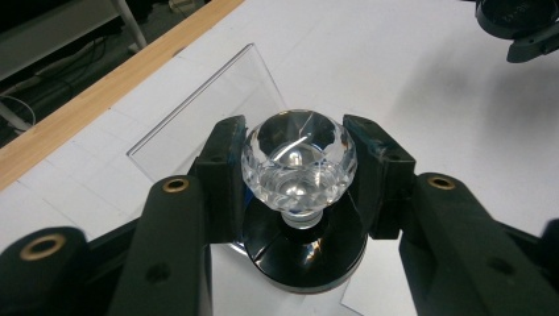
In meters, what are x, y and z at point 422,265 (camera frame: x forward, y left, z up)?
(0.072, -0.036, -0.027)

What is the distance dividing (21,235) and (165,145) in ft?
0.60

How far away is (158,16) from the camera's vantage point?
1.99 metres

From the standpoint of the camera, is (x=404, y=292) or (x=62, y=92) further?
(x=62, y=92)

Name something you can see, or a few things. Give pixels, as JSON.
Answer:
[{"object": "stamp", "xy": [299, 165]}]

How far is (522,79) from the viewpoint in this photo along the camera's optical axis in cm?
31.5

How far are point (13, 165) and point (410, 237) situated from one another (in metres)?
0.43

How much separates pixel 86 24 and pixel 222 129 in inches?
70.95

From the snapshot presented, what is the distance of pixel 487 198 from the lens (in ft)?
0.77

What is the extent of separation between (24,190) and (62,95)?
1.54 metres

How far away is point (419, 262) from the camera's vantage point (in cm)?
7.3

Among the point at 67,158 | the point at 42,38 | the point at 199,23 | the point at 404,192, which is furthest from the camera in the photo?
the point at 42,38

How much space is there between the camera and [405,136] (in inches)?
11.15

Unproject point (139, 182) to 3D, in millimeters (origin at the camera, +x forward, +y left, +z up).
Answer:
(281, 139, -24)

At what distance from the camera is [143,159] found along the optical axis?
0.19 metres

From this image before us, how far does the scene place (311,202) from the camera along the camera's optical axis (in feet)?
0.29

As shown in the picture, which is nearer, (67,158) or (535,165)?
(535,165)

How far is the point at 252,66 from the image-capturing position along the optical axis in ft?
0.81
